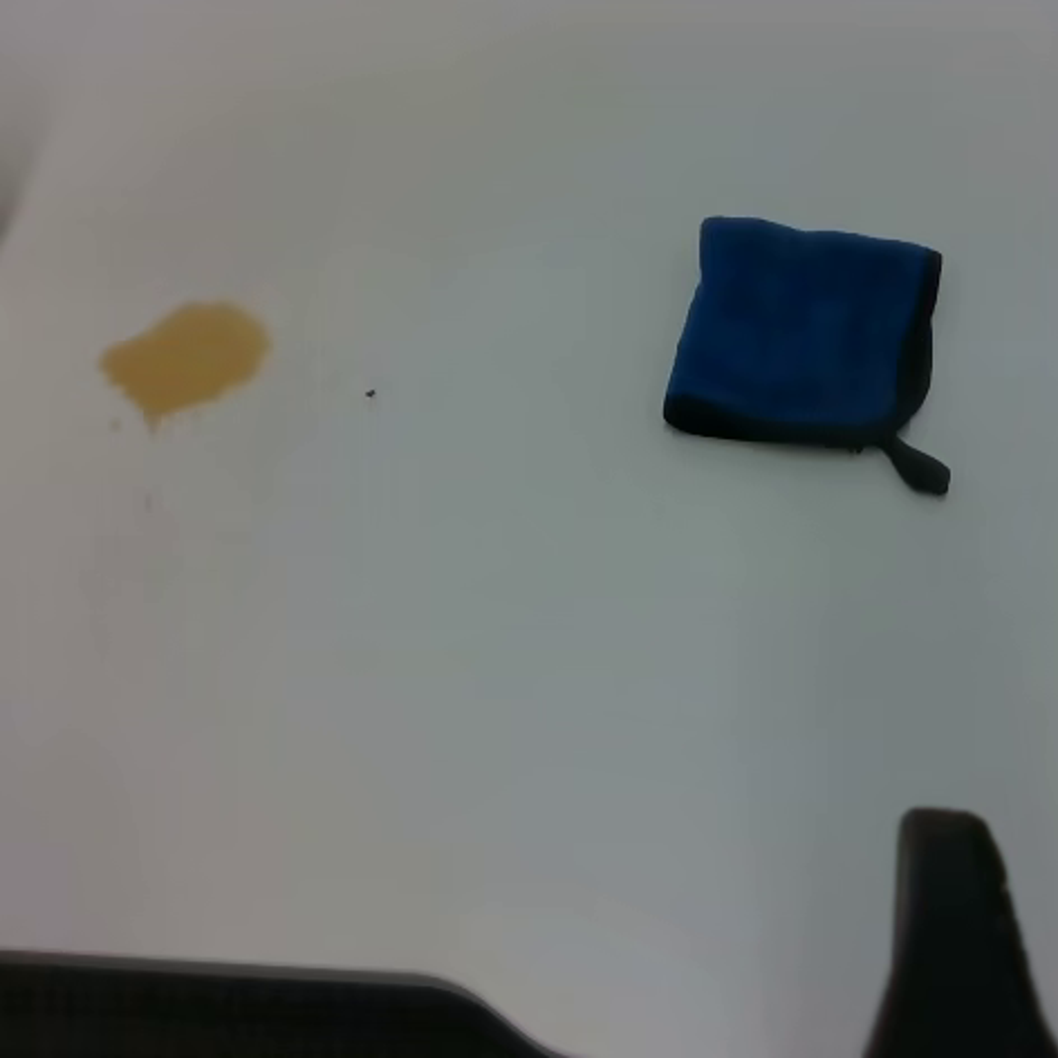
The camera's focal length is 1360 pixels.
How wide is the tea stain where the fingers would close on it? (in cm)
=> 6.5 cm.
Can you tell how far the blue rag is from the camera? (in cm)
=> 59.0 cm.
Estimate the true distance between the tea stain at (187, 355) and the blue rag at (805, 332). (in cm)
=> 27.2 cm.
